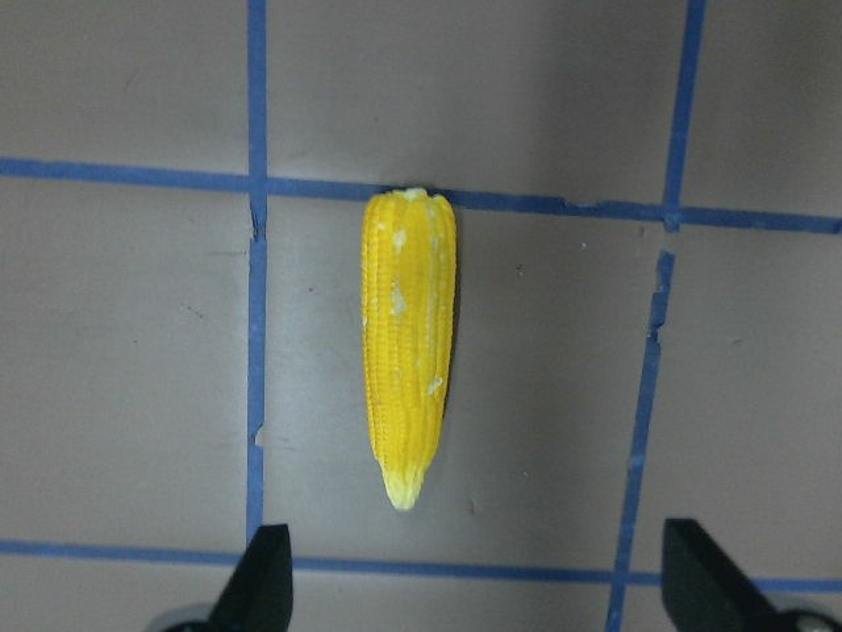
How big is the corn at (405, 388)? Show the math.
Real size: about 17.2 cm
Endpoints: (403, 510), (410, 189)
Size in the image = sqrt((410 - 403)^2 + (510 - 189)^2) = 321 px
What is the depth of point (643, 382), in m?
0.35
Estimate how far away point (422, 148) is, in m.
0.32
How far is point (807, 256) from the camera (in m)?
0.33
